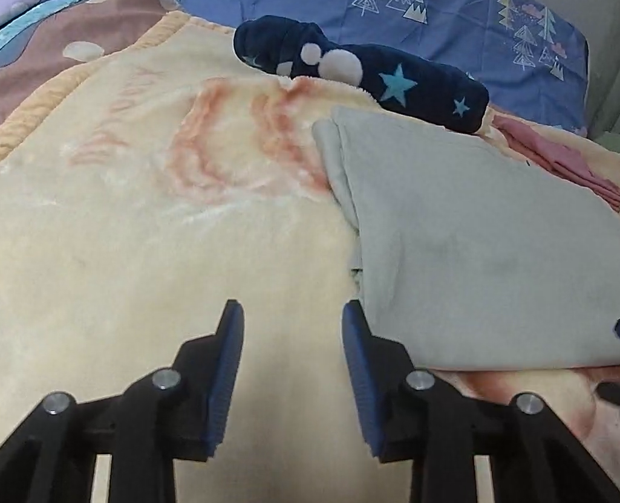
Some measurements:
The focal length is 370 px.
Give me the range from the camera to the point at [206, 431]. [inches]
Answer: roughly 2.7 in
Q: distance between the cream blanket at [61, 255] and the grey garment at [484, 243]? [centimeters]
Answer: roughly 30.3 cm
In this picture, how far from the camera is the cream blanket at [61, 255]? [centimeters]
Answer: roughly 17.6 cm
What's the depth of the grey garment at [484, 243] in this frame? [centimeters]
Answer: roughly 28.3 cm
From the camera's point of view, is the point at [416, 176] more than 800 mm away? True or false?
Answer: false
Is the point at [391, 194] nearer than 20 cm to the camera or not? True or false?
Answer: false
